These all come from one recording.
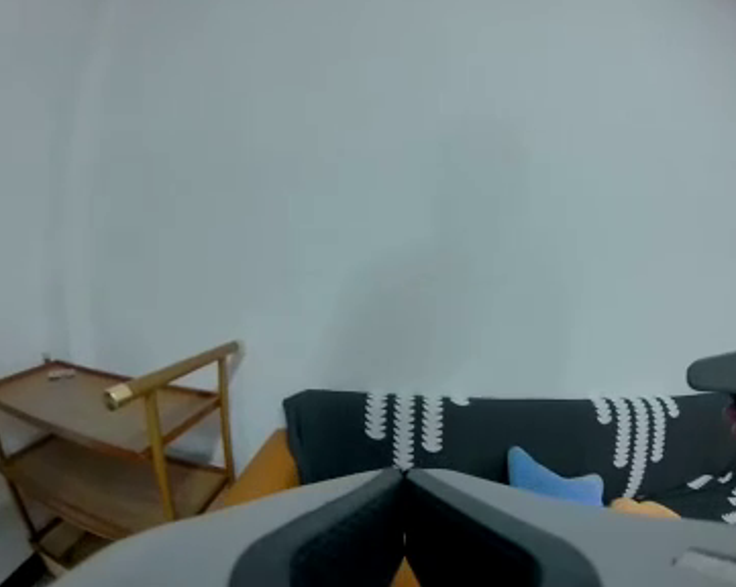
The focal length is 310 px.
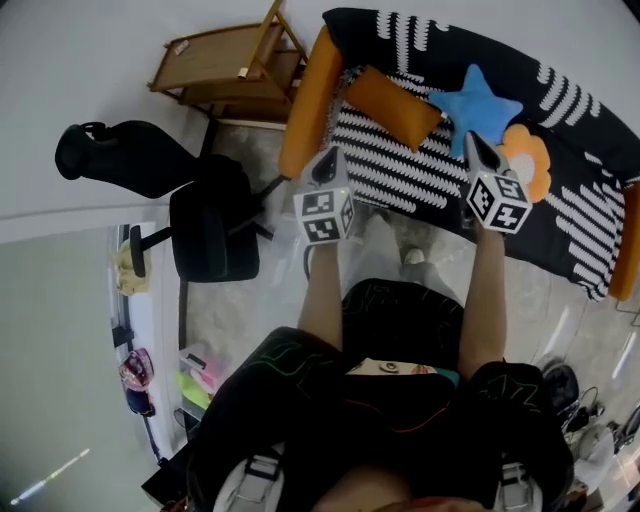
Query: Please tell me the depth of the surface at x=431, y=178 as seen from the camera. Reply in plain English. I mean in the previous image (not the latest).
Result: The estimated depth of the surface at x=431, y=178 from the camera is 70.3 centimeters.
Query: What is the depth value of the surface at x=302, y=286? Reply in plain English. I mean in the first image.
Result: In camera coordinates, the surface at x=302, y=286 has a depth of 74.8 centimeters.
